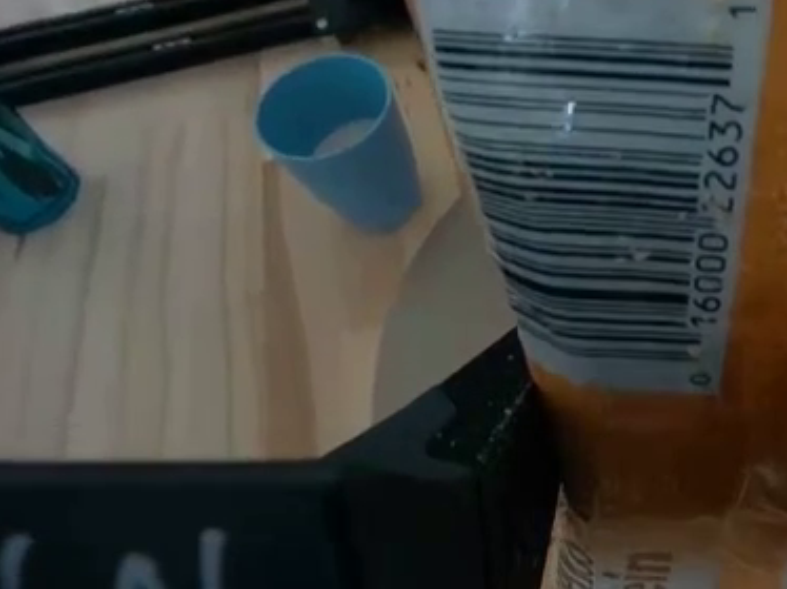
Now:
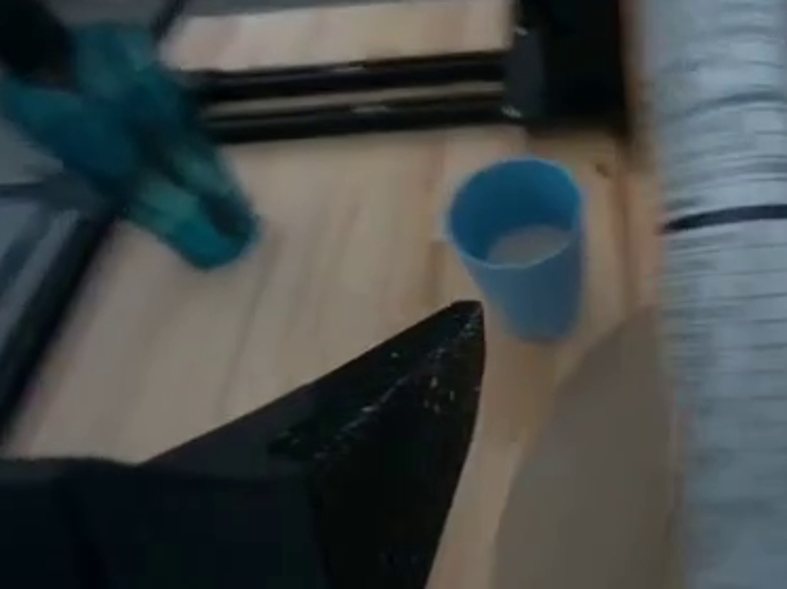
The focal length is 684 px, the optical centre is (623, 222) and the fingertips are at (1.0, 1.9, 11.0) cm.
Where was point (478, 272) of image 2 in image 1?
[300, 170]
